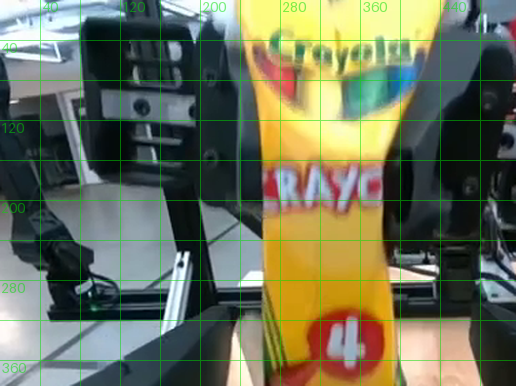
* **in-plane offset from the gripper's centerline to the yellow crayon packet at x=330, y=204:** Left: 0.2 inches, then up: 1.3 inches.
